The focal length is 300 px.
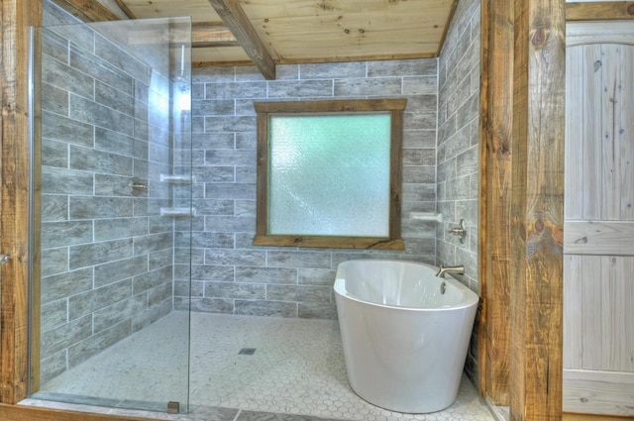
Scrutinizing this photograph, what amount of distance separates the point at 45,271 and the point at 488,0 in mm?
2703

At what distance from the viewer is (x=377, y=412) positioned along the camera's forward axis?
143 centimetres

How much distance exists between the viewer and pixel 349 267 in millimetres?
2270

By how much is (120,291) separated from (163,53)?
153 cm

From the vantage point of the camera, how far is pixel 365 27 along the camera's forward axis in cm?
223

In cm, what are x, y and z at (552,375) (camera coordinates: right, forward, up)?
(78, 99, -55)

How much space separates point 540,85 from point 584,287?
1088mm

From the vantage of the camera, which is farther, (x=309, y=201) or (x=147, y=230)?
(x=309, y=201)

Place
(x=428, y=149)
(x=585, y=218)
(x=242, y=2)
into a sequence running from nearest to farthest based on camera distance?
(x=585, y=218) < (x=242, y=2) < (x=428, y=149)

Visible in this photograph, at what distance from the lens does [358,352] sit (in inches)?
58.3

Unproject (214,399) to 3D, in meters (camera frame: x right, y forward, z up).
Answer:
(-0.52, 1.51, -0.96)

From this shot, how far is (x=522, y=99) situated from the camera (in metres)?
1.02

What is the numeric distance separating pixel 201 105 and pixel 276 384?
243cm

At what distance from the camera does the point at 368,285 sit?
93.0 inches

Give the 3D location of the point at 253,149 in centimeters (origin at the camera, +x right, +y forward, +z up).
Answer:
(-59, 273, 57)

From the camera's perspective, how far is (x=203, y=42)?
2328 millimetres

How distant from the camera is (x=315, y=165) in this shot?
267cm

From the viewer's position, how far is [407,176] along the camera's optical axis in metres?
2.60

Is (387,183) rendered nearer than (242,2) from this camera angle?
No

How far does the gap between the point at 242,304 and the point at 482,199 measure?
2183 mm

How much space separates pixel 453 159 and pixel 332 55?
56.1 inches

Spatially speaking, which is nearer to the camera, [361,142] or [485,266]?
[485,266]

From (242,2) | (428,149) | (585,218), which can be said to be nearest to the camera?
(585,218)
